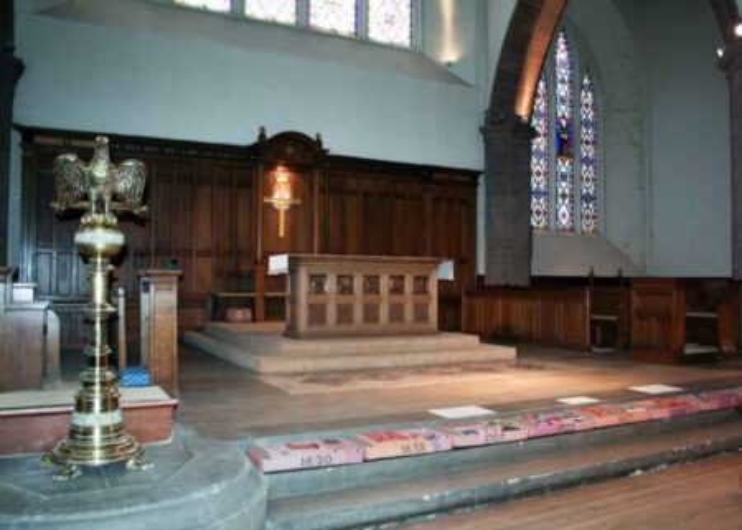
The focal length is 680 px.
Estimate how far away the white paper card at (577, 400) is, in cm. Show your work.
Opposite edges: (556, 400), (599, 400)
Physical size ≈ 30.4 cm
Size in pixels = 599 − 556 = 43 px
Distance from the camera = focal length × physical size / size in pixels = 680 × 30.4 / 43 = 480.7 cm
